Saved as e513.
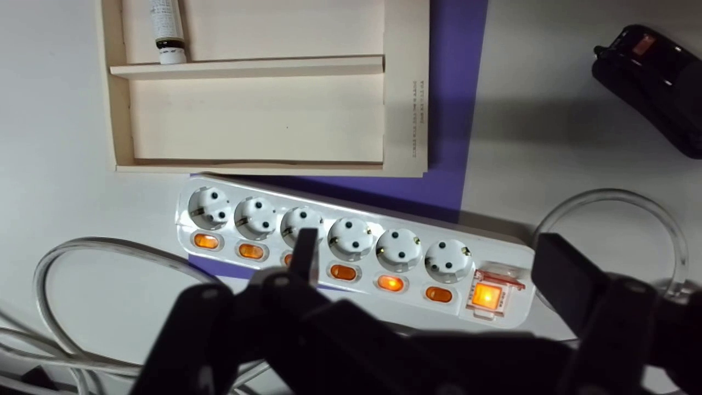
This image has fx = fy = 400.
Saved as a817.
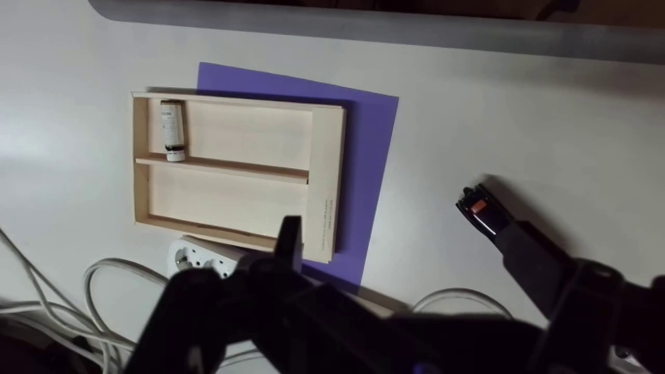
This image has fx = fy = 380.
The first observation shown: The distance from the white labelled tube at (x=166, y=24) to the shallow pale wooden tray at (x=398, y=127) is 0.22 m.
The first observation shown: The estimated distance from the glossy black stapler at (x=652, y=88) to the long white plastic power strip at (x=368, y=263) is 0.26 m.
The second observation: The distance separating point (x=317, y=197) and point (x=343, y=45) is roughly 0.17 m.
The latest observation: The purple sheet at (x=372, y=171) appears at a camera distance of 0.45 m.
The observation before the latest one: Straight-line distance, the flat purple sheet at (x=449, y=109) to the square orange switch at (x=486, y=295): 0.16 m.
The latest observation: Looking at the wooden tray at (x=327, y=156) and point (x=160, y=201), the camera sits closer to the wooden tray at (x=327, y=156).
